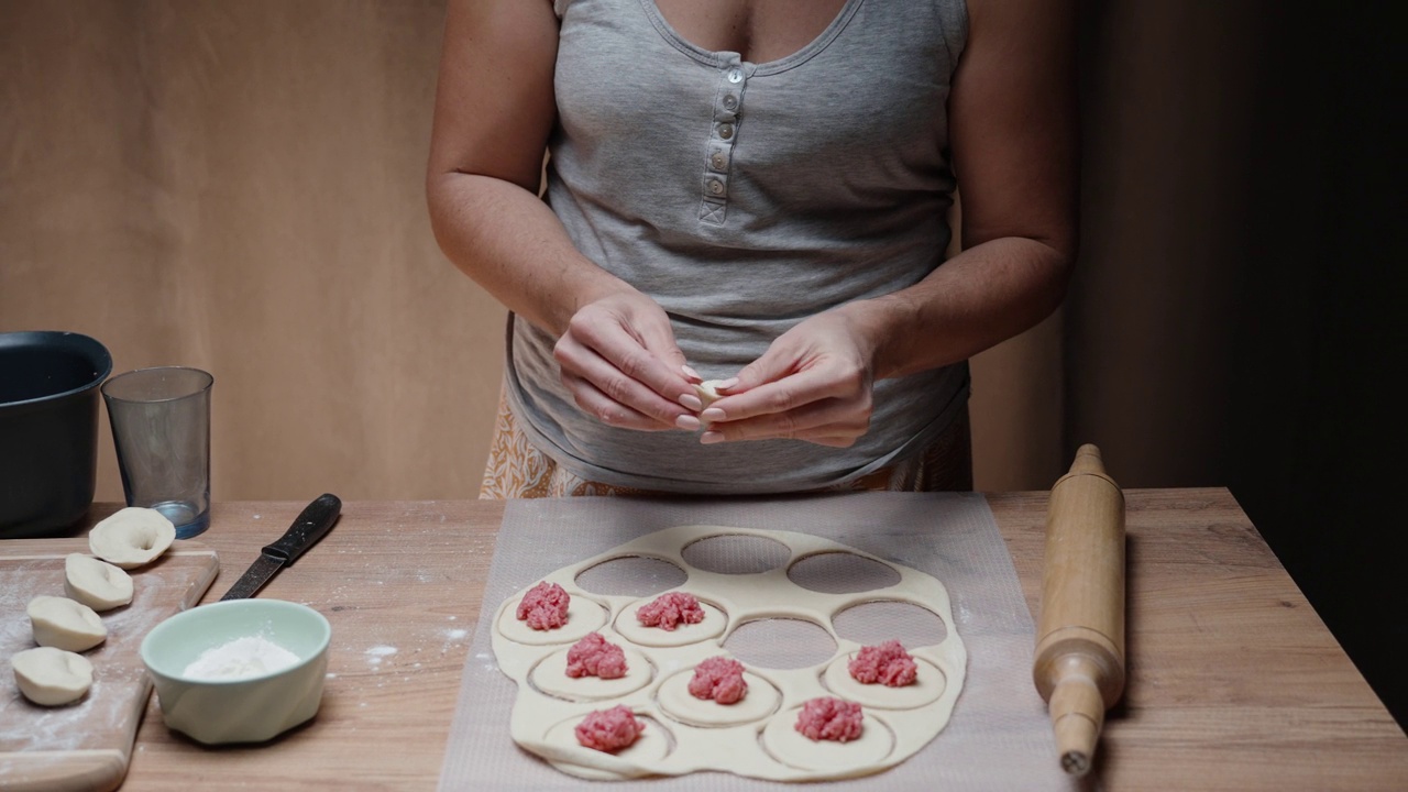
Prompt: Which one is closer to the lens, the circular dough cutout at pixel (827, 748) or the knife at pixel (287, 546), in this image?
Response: the circular dough cutout

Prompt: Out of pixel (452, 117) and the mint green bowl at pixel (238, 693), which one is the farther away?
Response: pixel (452, 117)

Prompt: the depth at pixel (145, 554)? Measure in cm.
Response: 145.9 cm

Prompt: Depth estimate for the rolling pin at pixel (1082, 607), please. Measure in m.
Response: 1.300 m

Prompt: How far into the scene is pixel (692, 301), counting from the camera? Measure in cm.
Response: 159.0 cm

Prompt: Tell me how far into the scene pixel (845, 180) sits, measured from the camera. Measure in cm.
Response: 157.5 cm

